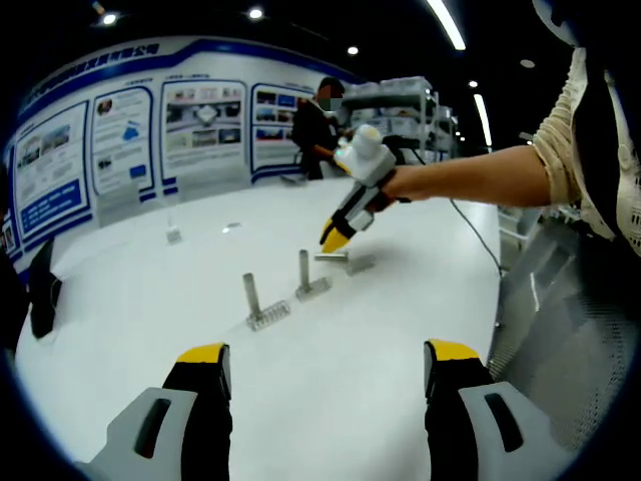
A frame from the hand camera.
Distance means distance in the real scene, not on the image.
* **Distance (the spot at 196,158, the spot at 469,194):** 2239 mm.
* **the spot at 170,98/the spot at 251,189 farther from lens:** The spot at 170,98.
* **foreground pick, the spot at 261,286 vs the spot at 196,158:** The spot at 261,286.
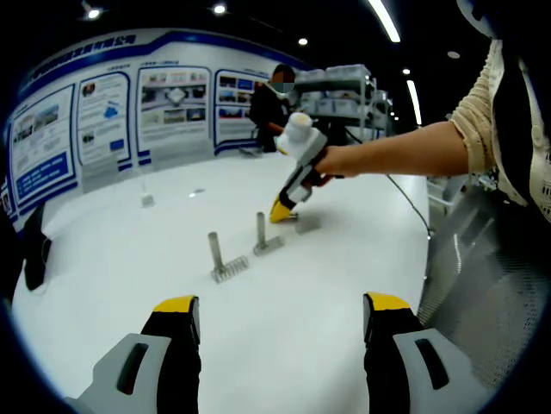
* **Distance (the spot at 208,93, the spot at 247,268):** 2390 mm.
* **the spot at 342,203/the spot at 208,93 farther from lens:** The spot at 208,93.
* **foreground pick, the spot at 150,116 vs the spot at 182,210:** The spot at 182,210.
